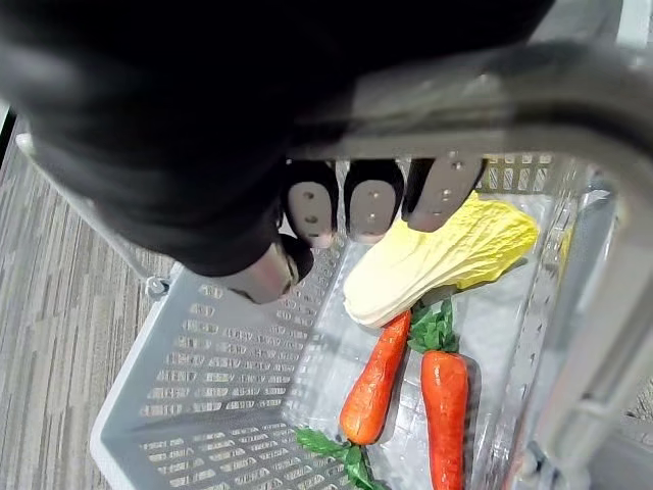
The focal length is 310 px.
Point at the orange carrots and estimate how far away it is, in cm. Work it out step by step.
Location: (378, 373)
Opposite edges: (355, 443), (390, 321)
Size in the image = sqrt((390 - 355)^2 + (443 - 321)^2) = 127 px
Real size ≈ 12.0 cm
Distance = focal length * real size / size in the image = 310 * 12.0 / 127 = 29.3 cm
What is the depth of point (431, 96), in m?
0.053
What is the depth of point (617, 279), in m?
0.061
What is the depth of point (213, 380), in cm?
28.3
